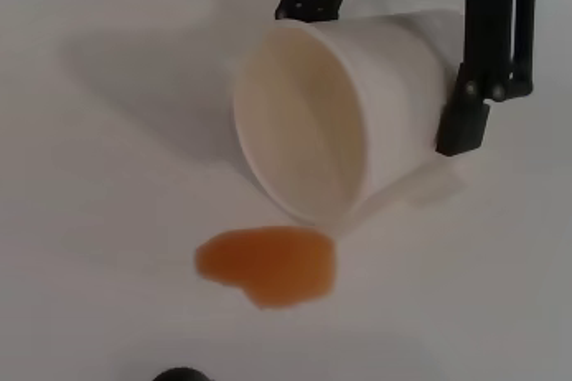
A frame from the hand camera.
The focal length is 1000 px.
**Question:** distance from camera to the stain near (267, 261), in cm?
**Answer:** Close to 34.8 centimeters.

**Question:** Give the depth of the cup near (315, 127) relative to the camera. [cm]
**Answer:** Roughly 35.9 centimeters.

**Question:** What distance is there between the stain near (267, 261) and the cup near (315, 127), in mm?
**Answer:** About 50 millimeters, straight-line.

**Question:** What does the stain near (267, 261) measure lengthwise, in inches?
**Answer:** My estimate is 1.9 inches.

